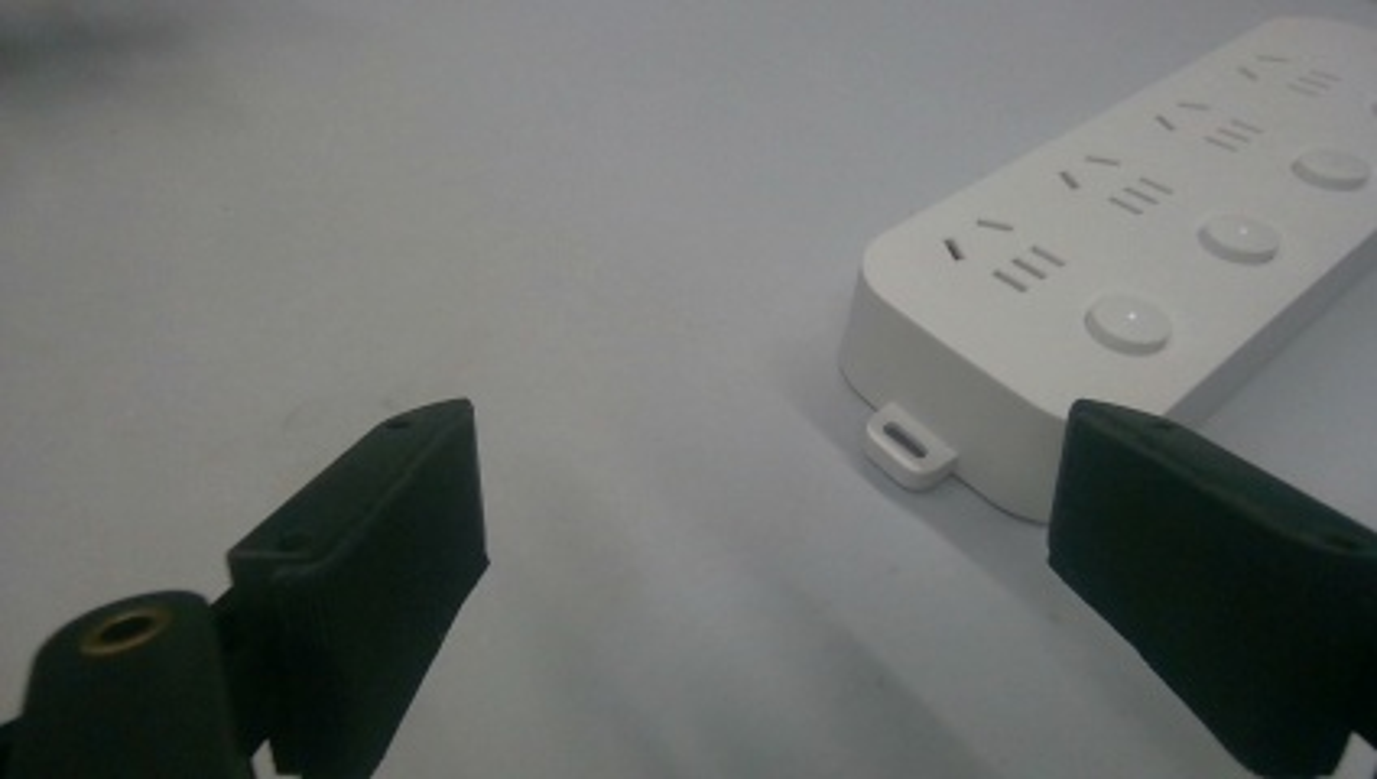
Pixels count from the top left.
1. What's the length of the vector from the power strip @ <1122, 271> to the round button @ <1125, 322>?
1.9 cm.
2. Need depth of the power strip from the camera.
14.4 cm.
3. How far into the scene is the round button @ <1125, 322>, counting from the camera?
13.1 cm.
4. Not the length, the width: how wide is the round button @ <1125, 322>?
1.5 cm.
